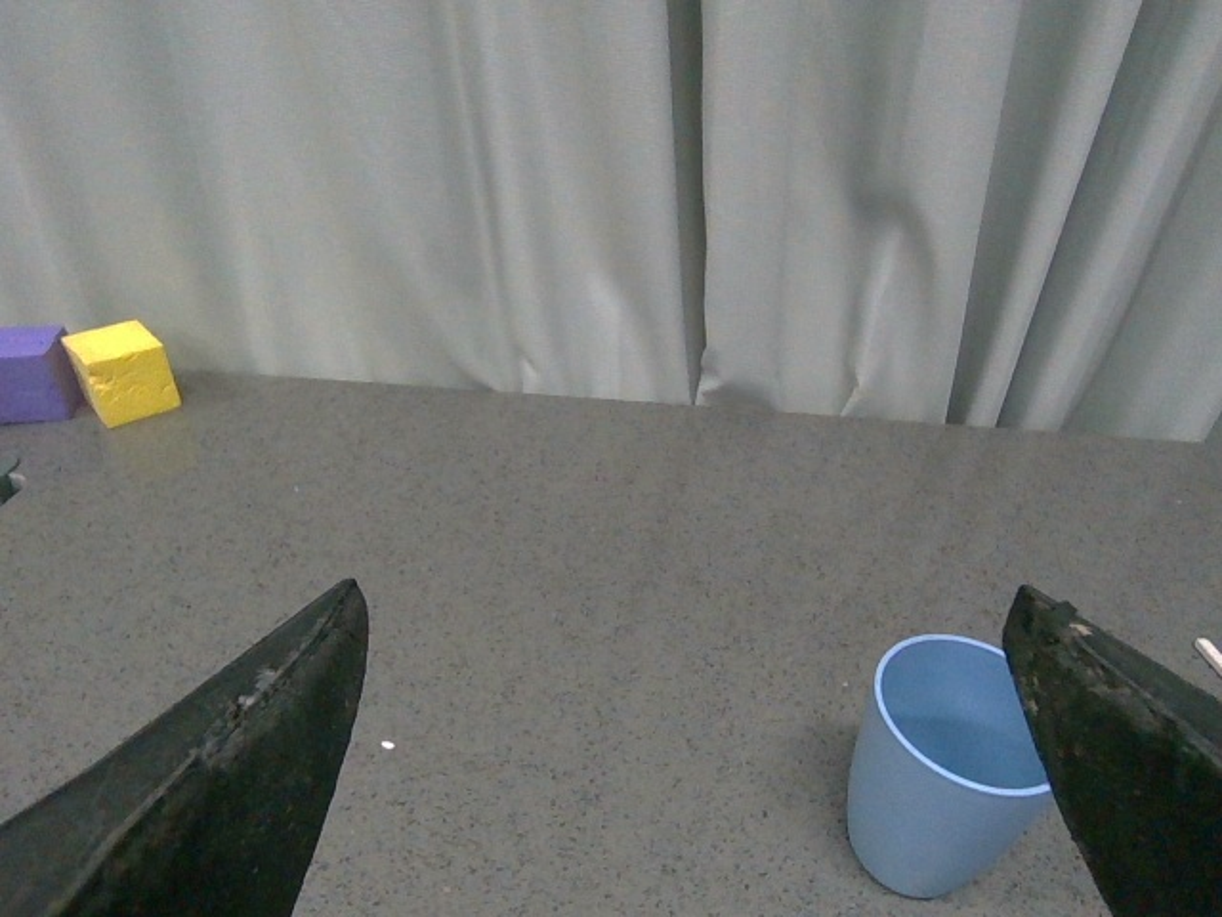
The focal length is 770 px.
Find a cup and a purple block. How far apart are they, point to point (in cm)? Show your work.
Cup: at (946, 791), depth ≈ 27.7 cm
Purple block: at (33, 373), depth ≈ 60.5 cm
Difference in the image plane ≈ 61.6 cm
Depth difference = 60.5 − 27.7 = 32.8 cm
Straight-line distance = √(difference in the image plane² + depth difference²) = √(61.6² + 32.8²) = 69.8 cm
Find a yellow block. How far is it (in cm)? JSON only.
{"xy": [125, 373], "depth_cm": 61.6}
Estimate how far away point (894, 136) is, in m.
0.572
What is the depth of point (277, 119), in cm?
58.3
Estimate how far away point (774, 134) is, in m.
0.564
